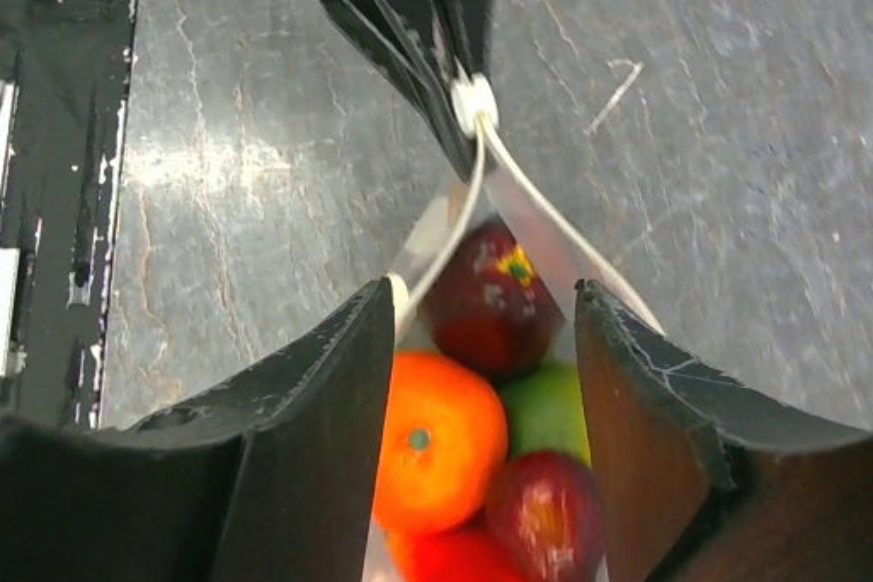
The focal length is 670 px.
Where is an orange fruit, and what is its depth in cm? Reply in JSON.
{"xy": [445, 433], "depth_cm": 27.8}
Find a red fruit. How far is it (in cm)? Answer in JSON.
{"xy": [489, 312], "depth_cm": 29.0}
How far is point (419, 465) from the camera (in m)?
0.27
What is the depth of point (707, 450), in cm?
6.1
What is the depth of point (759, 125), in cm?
47.6
